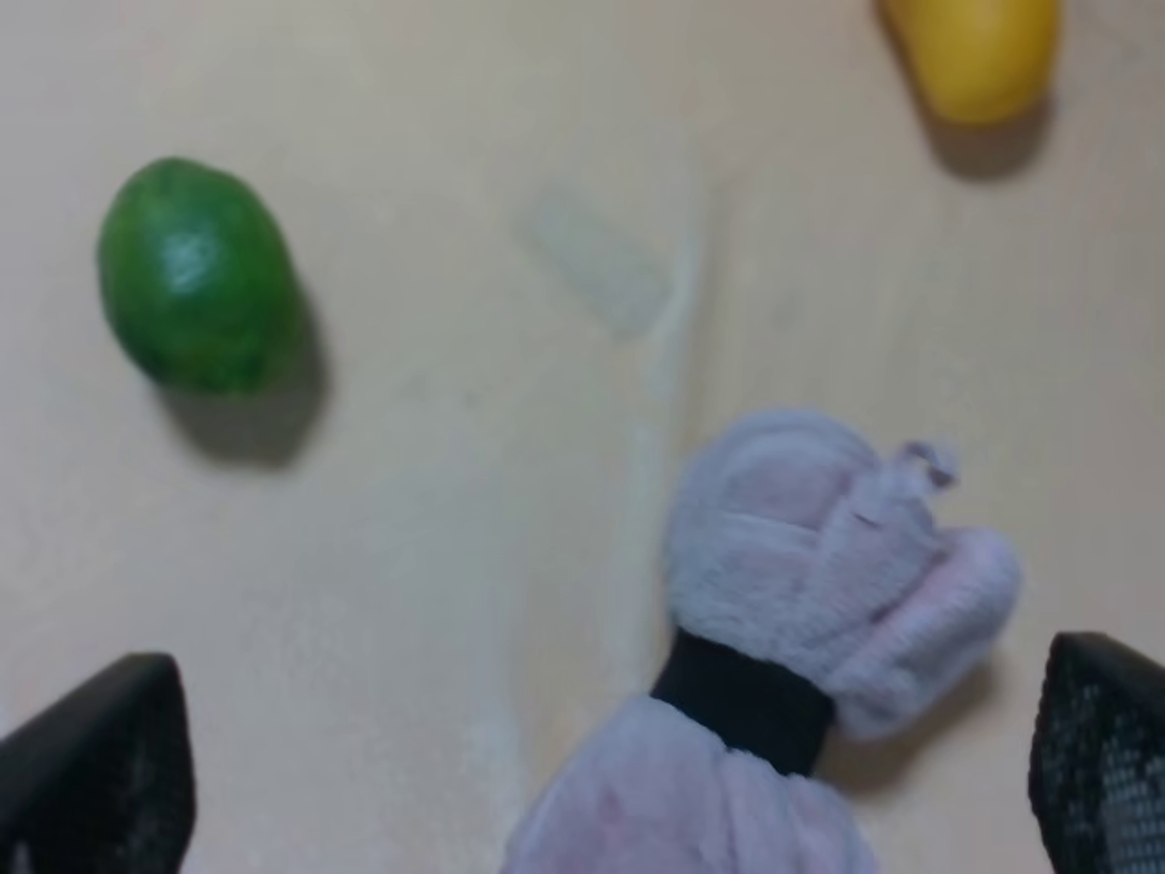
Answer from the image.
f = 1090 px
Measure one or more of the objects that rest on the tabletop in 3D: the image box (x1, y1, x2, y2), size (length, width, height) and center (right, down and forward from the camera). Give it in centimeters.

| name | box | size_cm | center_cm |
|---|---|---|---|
| green lime | [98, 158, 304, 393] | [7.4, 6.1, 6.0] | [-12.5, -4.9, 37.6] |

